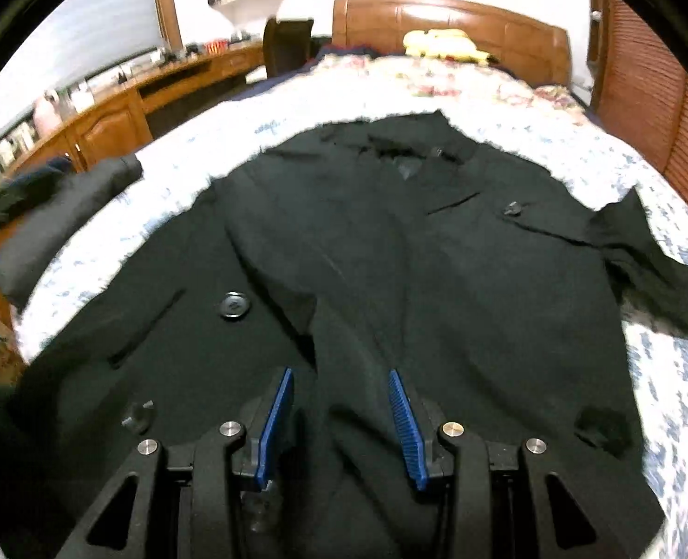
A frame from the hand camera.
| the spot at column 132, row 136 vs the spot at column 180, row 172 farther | The spot at column 132, row 136. |
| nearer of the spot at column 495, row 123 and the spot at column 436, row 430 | The spot at column 436, row 430. |
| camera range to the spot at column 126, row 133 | 34.6 in. |
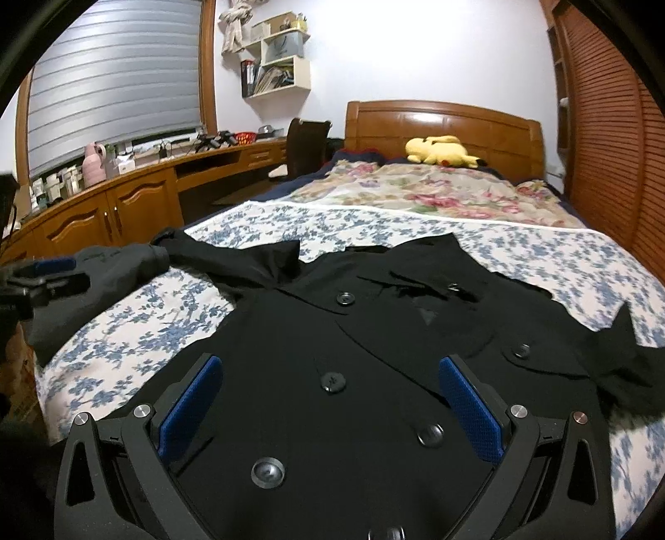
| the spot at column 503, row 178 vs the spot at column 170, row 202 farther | The spot at column 503, row 178. |
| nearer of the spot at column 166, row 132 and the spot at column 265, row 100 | The spot at column 166, row 132. |
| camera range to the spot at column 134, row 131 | 40.4 in. |
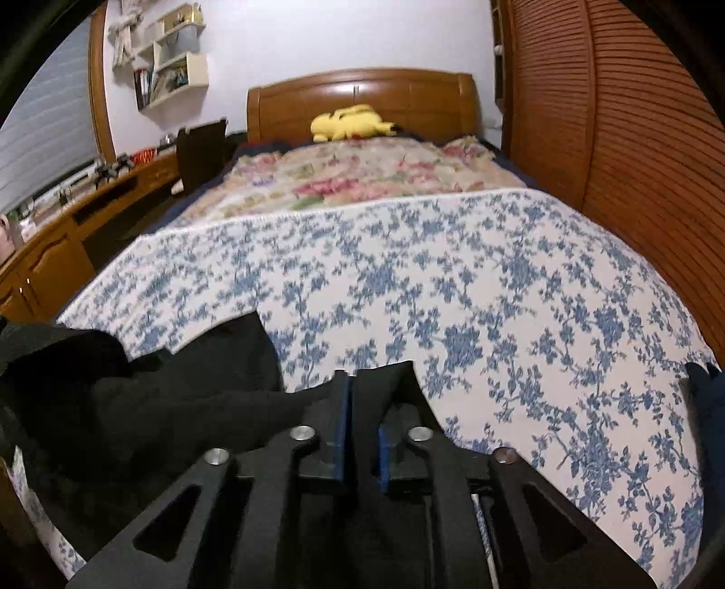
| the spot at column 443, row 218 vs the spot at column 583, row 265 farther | The spot at column 443, row 218. |
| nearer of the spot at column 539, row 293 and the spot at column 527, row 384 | The spot at column 527, row 384. |
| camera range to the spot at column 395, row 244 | 20.2 in. |
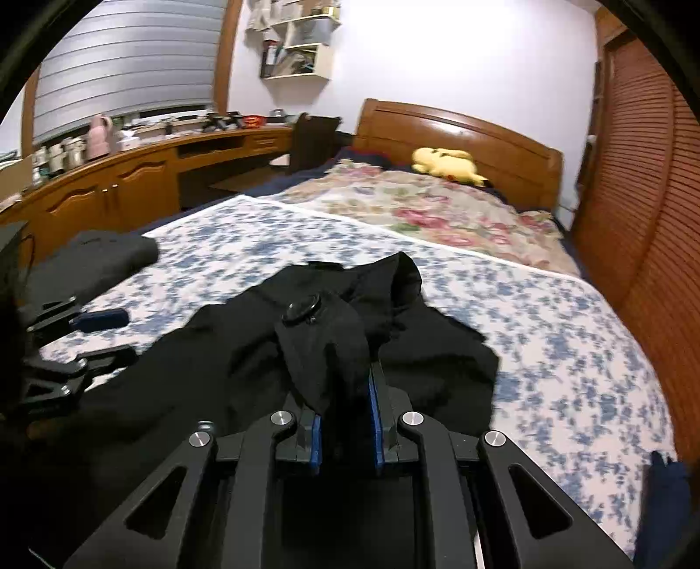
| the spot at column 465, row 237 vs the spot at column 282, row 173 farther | The spot at column 282, row 173. |
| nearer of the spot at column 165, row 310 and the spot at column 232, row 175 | The spot at column 165, row 310. |
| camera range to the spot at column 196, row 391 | 7.7 in. |
